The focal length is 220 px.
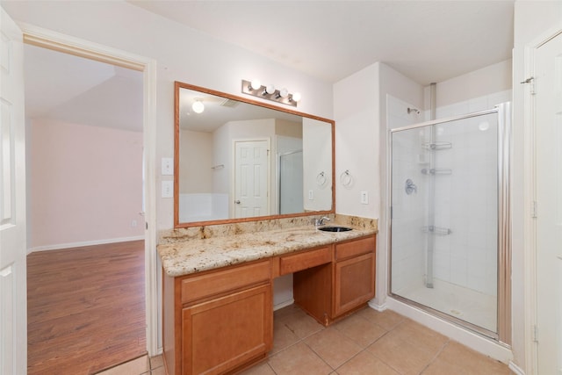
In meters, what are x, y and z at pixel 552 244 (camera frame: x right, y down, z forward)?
(1.54, 0.32, 1.22)

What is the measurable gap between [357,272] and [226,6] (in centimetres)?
240

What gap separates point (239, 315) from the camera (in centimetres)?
135

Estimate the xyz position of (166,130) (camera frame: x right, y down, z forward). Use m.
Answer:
(-0.86, -0.43, 1.61)

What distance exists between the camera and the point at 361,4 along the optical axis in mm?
1487

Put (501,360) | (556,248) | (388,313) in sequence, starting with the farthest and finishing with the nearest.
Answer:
(388,313) → (501,360) → (556,248)

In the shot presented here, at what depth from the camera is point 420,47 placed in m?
1.96

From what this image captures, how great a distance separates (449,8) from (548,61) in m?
0.70

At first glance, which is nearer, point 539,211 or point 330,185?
point 539,211

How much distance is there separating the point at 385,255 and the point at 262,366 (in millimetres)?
1545

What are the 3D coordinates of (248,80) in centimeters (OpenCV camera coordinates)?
(-30, -99, 200)

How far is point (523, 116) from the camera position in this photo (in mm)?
1361

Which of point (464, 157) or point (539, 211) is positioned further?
point (464, 157)

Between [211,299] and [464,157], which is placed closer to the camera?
[211,299]

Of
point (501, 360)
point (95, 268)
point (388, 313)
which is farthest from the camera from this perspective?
point (95, 268)

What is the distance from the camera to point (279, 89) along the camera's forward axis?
2.21m

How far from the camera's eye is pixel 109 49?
4.67 ft

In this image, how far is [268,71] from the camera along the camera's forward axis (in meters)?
2.12

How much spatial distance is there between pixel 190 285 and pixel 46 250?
15.5 ft

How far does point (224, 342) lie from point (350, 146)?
6.99 ft

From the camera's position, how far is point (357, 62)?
86.1 inches

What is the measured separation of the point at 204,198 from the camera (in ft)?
5.88

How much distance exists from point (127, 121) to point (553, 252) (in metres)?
5.84
